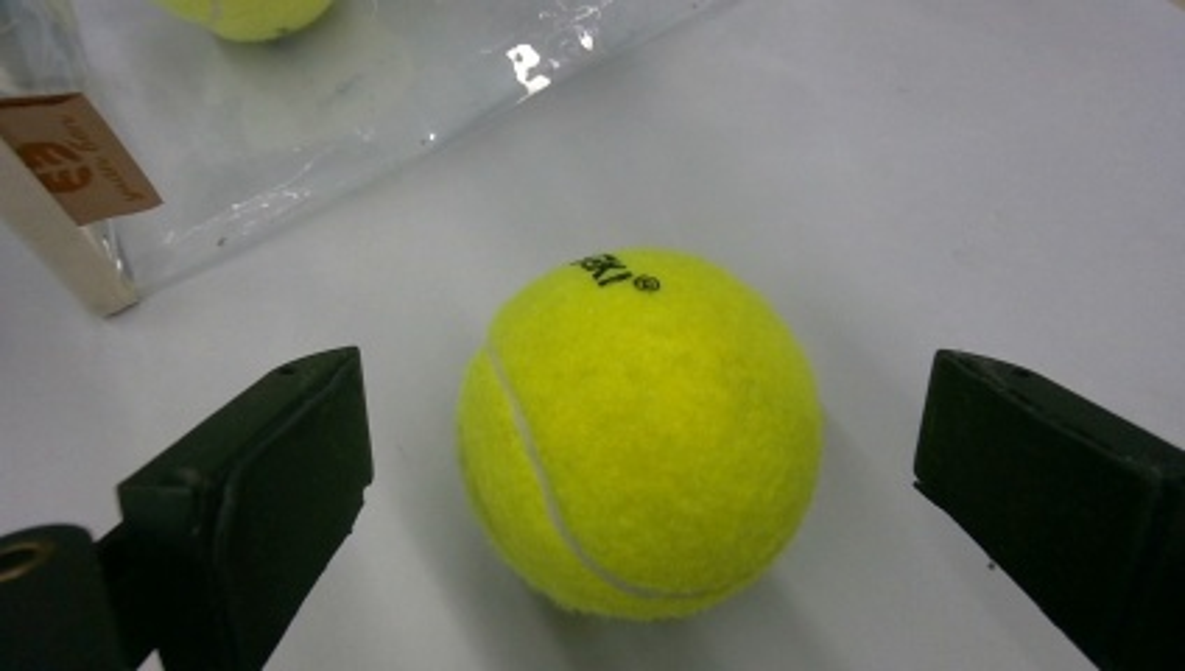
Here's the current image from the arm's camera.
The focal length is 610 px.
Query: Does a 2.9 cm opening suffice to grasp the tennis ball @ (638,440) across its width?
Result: No
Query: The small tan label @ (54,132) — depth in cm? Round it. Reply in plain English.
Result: 12 cm.
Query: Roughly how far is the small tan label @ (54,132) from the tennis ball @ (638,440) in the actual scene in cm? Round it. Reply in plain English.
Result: approx 14 cm
